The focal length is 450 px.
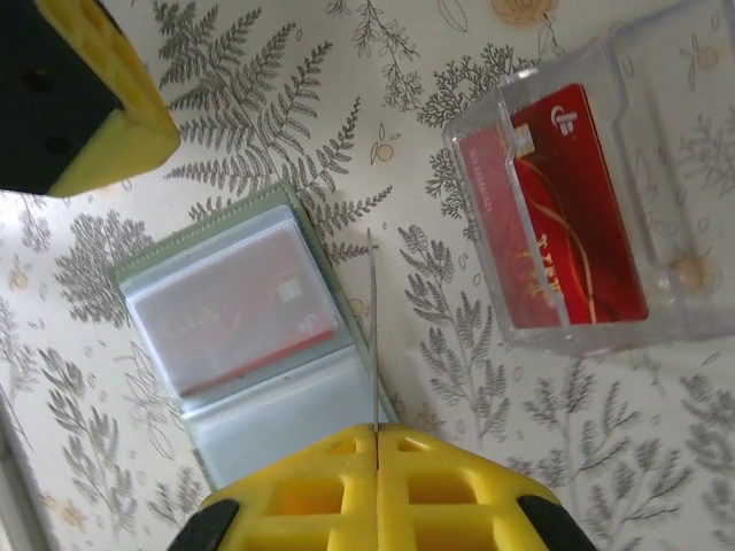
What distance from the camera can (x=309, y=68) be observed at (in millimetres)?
208

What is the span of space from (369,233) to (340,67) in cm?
7.8

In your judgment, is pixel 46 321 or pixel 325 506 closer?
pixel 325 506

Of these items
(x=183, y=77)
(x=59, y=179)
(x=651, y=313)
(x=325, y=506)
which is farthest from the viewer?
(x=183, y=77)

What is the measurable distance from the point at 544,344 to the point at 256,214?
0.476 feet

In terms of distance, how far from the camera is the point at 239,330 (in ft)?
0.688

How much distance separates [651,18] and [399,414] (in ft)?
0.679

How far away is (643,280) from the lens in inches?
6.02

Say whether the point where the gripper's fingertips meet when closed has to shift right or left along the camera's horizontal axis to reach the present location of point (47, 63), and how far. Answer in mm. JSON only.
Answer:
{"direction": "left", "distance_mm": 73}

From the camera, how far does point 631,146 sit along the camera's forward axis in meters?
0.193

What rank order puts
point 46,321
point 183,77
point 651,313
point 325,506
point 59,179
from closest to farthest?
point 325,506 < point 59,179 < point 651,313 < point 183,77 < point 46,321

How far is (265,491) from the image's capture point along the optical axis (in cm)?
6.5

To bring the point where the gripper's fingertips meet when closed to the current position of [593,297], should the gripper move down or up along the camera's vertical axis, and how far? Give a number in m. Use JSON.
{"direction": "up", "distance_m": 0.027}

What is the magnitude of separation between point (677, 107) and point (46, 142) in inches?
9.02

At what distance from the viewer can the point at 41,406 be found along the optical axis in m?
0.240

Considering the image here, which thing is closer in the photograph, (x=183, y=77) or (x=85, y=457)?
(x=183, y=77)

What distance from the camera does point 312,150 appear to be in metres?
0.211

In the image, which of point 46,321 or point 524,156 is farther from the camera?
point 46,321

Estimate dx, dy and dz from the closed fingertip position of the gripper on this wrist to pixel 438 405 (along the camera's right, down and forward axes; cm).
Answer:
(3.1, 2.7, 12.0)

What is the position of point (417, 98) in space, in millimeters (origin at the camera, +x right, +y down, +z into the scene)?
(21, -80, 203)

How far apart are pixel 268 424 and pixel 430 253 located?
0.113 meters

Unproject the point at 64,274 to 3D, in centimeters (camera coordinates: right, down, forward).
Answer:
(-16.0, 0.0, 23.3)

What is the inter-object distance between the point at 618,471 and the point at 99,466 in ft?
0.865

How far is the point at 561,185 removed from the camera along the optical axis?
16.3cm

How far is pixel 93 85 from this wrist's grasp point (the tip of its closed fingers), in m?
0.107

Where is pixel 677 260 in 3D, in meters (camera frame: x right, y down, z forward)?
(0.134, -0.007, 0.194)

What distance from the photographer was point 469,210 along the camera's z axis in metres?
0.204
